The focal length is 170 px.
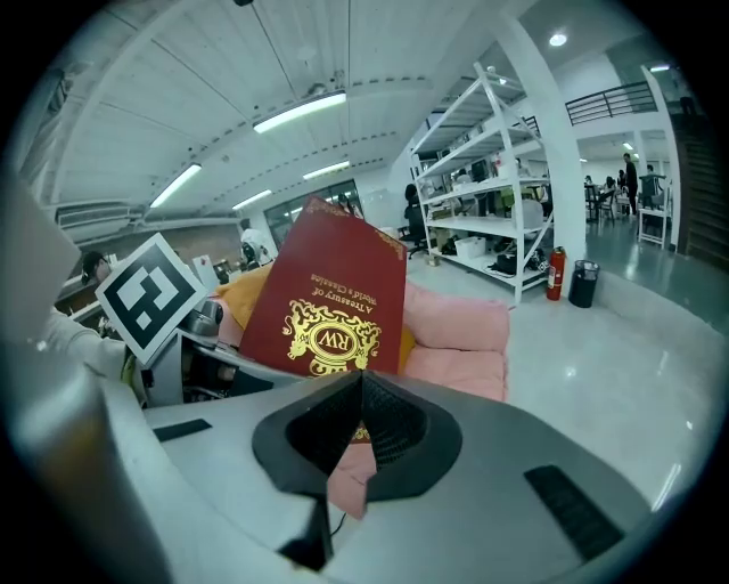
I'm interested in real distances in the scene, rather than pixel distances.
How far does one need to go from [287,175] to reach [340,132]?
78.82 inches

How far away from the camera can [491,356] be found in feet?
1.398

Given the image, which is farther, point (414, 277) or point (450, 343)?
point (414, 277)

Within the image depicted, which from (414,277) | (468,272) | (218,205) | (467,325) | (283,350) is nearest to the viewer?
(283,350)

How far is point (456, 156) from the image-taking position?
145.6 centimetres

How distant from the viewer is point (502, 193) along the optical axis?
8.268 ft

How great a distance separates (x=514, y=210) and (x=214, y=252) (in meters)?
6.120

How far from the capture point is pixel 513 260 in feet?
4.070

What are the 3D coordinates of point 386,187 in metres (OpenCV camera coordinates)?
(0.707, -3.197, 4.821)

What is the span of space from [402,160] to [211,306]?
6.020 m

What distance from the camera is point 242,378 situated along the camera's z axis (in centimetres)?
9.9

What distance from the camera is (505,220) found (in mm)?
1480

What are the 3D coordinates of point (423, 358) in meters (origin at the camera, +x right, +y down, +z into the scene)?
(0.200, 0.227, 0.540)

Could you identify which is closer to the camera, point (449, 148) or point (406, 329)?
point (406, 329)

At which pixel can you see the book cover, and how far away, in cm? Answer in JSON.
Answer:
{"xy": [329, 298], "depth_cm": 16.5}

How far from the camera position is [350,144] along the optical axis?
10.672 feet

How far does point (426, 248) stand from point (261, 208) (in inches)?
202.92

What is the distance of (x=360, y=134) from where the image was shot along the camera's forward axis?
2.887 meters
